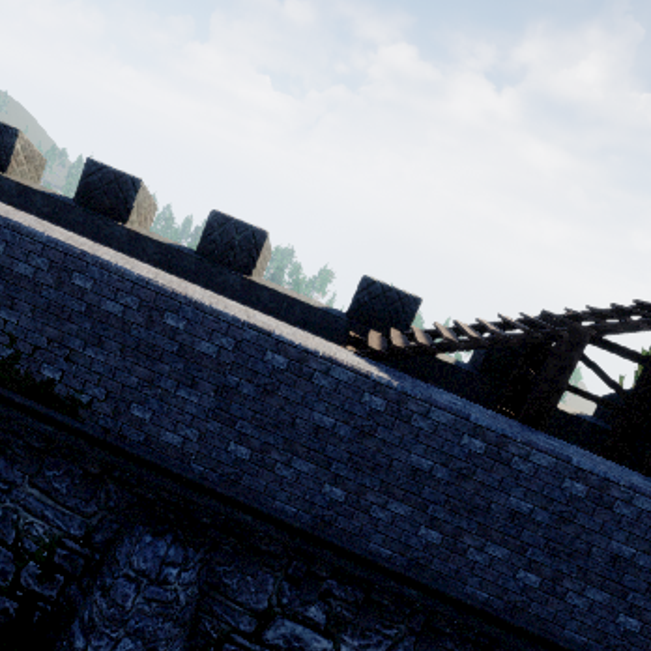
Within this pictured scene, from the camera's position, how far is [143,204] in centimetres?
1336

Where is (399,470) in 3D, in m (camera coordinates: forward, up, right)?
(8.73, -2.09, 1.06)

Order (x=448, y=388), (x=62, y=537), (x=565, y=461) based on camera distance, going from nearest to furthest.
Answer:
1. (x=565, y=461)
2. (x=62, y=537)
3. (x=448, y=388)

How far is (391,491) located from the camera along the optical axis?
8.79m

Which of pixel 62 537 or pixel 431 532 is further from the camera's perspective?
pixel 62 537

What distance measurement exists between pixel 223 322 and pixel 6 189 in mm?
7463

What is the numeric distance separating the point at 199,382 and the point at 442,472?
12.3 ft

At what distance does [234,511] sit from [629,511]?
564 centimetres

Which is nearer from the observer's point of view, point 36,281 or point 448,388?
point 36,281

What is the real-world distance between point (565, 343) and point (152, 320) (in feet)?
20.5

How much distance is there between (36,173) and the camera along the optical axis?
14.1 m

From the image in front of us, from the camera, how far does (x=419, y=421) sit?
8.61 meters

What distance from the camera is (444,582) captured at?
8.90m

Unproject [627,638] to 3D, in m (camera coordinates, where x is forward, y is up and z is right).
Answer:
(8.78, -4.45, 4.28)

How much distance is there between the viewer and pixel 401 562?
892 centimetres

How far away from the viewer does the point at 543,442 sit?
8.73m

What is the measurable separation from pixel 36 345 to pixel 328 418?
15.0 ft

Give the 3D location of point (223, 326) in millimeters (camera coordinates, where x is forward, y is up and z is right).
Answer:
(8650, -12, -1490)

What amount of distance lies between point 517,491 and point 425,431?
1529 mm

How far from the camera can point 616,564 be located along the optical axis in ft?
28.4

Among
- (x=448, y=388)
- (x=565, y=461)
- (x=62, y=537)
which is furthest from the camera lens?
(x=448, y=388)

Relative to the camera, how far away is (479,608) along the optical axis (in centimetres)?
884
